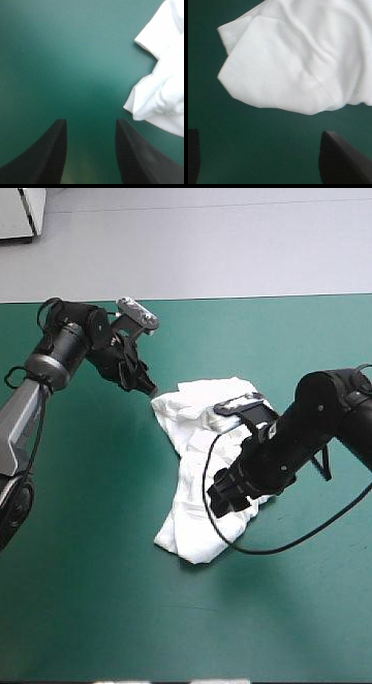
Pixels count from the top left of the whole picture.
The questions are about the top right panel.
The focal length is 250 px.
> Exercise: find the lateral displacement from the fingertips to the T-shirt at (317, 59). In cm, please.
Right by 5.3 cm
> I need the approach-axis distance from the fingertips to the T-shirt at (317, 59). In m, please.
0.112 m
